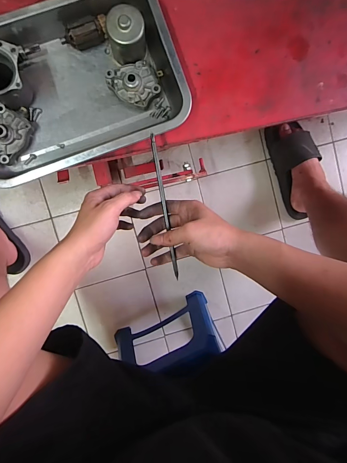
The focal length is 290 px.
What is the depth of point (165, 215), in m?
0.42
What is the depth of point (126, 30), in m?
0.39
